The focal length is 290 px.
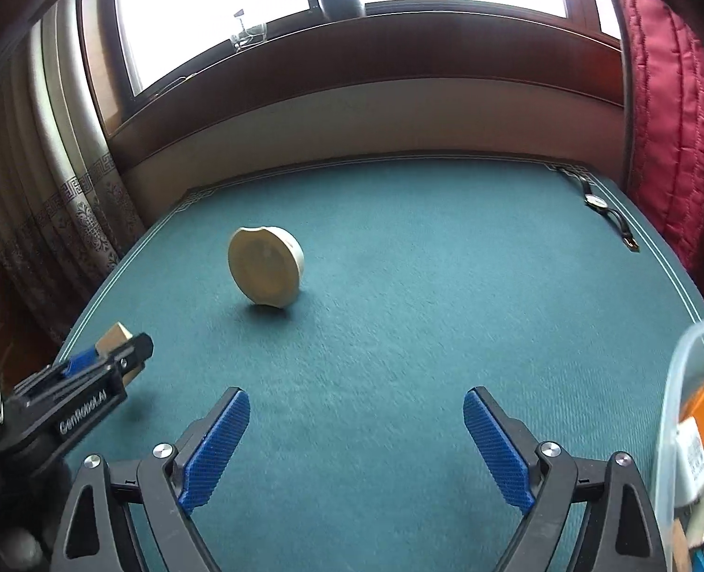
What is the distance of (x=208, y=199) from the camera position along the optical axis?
1.483ft

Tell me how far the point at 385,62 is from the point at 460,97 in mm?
121

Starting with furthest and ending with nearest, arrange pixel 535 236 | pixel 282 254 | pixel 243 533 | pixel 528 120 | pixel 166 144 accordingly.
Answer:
pixel 166 144 > pixel 528 120 > pixel 535 236 > pixel 282 254 > pixel 243 533

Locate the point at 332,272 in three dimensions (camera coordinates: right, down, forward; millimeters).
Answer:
(-16, -11, 234)

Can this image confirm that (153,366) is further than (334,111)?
No

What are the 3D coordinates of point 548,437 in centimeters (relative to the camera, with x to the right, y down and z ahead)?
(10.2, 7.6, 10.9)

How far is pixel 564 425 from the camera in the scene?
110 mm

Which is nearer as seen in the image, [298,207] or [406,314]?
[406,314]

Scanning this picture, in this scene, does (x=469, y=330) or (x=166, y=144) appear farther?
(x=166, y=144)

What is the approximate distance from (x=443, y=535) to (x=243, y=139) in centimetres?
57.0

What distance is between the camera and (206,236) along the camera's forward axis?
0.343 metres

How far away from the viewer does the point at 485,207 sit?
0.880ft

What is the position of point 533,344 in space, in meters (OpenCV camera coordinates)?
(0.111, 0.034, 0.150)

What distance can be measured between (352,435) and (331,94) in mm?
448

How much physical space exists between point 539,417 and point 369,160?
1.316 ft

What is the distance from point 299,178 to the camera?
0.412m

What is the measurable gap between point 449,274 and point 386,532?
6.86 inches

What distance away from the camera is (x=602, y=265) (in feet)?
0.596

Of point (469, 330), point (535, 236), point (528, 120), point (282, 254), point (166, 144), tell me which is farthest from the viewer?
point (166, 144)

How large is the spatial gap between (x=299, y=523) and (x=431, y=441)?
79 millimetres

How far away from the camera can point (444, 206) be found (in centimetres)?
28.0

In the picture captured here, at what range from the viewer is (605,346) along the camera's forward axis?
13.3 cm

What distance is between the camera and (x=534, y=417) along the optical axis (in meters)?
0.119
